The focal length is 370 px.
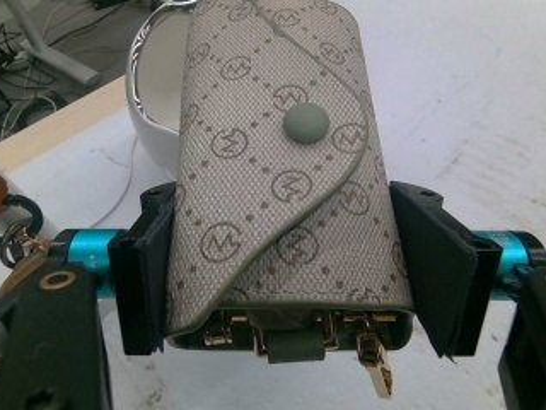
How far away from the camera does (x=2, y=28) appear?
65.45 inches

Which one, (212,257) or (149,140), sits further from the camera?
(149,140)

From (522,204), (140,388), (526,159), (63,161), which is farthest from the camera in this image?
(63,161)

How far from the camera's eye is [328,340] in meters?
0.09

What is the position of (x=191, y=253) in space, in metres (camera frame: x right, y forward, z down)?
(-0.018, 0.081, 0.011)

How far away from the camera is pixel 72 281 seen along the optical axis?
0.07 m

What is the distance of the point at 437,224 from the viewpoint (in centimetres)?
8.2

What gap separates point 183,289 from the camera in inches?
3.14

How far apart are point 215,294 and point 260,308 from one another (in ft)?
0.03

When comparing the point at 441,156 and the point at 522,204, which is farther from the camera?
the point at 441,156

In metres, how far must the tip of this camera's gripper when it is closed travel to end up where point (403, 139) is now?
0.21

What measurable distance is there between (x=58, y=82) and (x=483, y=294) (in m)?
1.68

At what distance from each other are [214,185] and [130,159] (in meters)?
0.22

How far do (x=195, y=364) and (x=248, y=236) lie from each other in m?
0.15

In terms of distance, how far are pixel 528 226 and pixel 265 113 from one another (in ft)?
0.74

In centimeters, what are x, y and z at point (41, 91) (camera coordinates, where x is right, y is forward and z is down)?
(-90.1, 138.8, -44.2)

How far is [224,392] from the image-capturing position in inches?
7.59

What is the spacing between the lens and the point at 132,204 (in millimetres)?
251

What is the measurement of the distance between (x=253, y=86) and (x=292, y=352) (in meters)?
0.07

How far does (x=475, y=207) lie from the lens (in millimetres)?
252

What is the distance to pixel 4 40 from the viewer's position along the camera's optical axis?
1591mm

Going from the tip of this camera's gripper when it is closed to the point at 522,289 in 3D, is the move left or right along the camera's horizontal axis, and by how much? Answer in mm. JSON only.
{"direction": "right", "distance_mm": 44}

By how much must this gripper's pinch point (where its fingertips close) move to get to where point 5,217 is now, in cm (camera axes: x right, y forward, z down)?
(-11.7, 3.7, -0.2)

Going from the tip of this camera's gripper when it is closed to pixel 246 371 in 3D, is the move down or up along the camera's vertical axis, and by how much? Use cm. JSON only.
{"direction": "down", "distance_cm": 8.2}

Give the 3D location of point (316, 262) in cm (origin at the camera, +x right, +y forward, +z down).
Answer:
(0.9, 8.3, 1.3)

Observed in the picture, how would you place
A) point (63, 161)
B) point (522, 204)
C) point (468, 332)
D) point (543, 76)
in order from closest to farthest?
point (468, 332) < point (522, 204) < point (63, 161) < point (543, 76)
